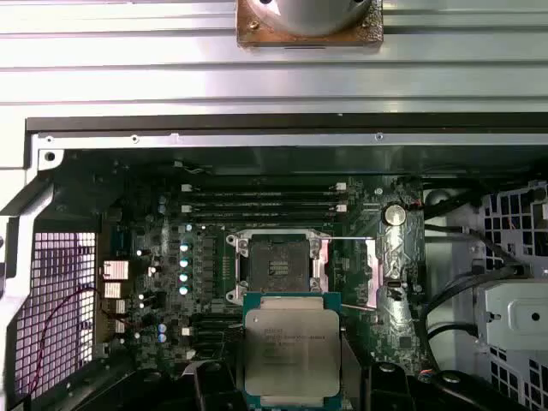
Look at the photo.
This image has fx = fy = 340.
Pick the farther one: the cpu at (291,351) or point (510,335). point (510,335)
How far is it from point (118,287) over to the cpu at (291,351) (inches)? 8.5
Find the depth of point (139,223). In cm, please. 33.9
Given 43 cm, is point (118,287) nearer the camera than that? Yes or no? Yes.
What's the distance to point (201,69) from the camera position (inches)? 14.4
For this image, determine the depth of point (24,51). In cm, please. 36.4
